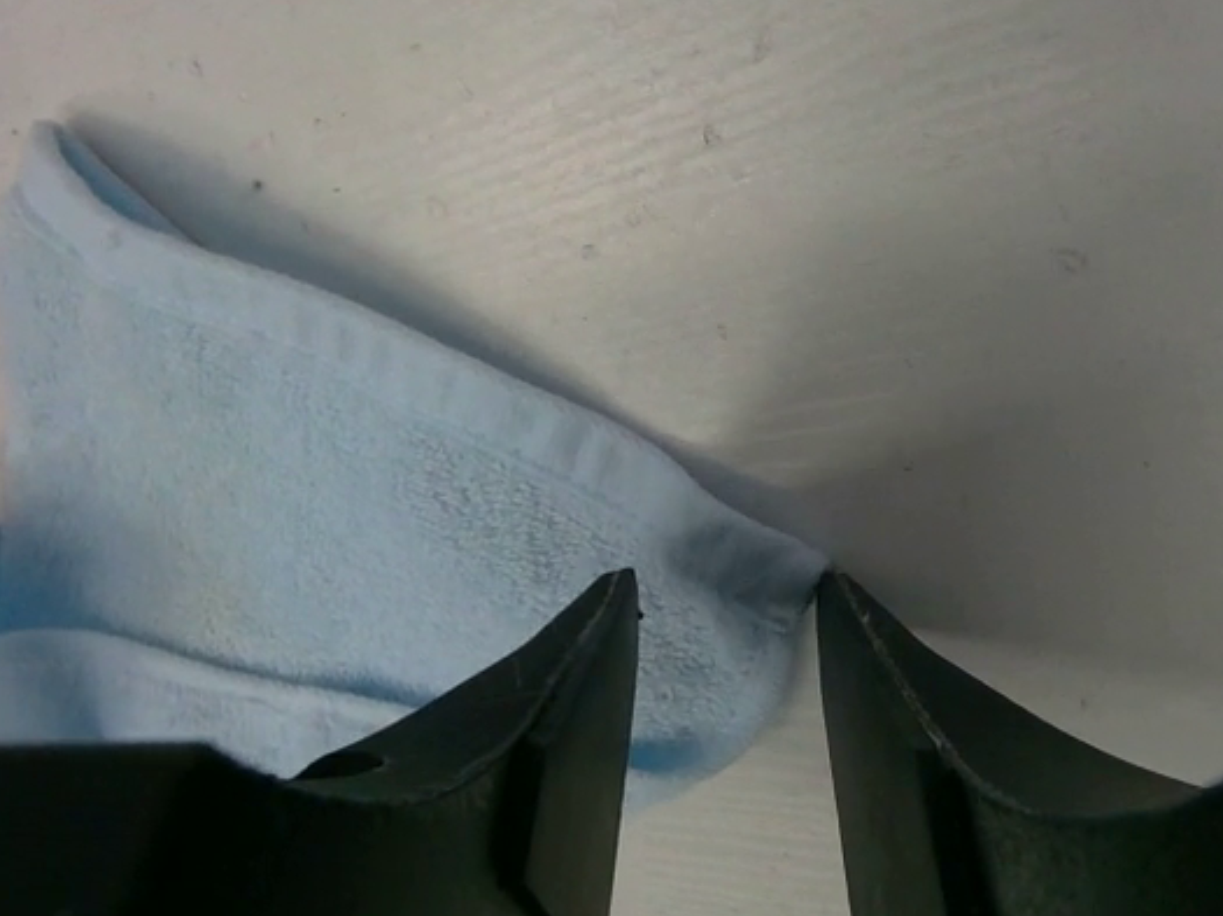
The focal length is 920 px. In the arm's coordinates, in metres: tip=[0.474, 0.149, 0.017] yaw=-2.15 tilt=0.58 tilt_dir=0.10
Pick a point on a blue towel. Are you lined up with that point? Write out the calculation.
Blue towel: at (290, 516)
Where the gripper would land: (734, 587)
Offset right in the picture ≈ -0.095 m
Offset up in the picture ≈ -0.004 m
Picture right, in the arm's axes = (cos(yaw), sin(yaw)) = (cos(-2.15), sin(-2.15)) = (-0.547, -0.837)
Picture up, in the arm's axes = (-sin(yaw), cos(yaw)) = (0.837, -0.547)
Move = offset right × picture right + offset up × picture up = -0.095 × (-0.547, -0.837) + (-0.004) × (0.837, -0.547) = (0.049, 0.082) m
Goal = tip + move = (0.474, 0.149) + (0.049, 0.082) = (0.523, 0.231) m
Length of the move = √(0.049² + 0.082²) = 0.096 m
Lined up (within 0.02 m)? 0.096 ≥ 0.02, so no
